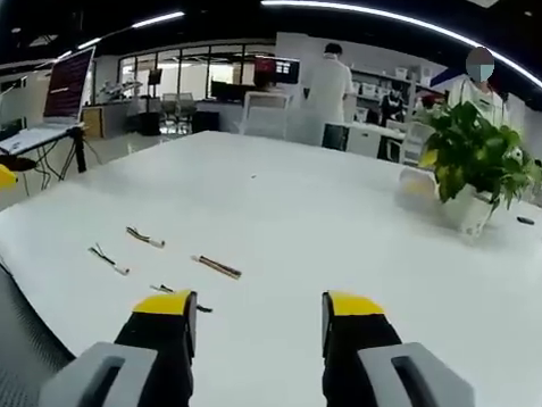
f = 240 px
1. camera to the spot at (273, 270) distance pls
34.4 centimetres
2. camera to the spot at (72, 230) distance pls
33.6 centimetres
3. camera to the spot at (239, 266) distance pls
34.3 centimetres
4. camera to the spot at (173, 84) distance pls
524.6 centimetres
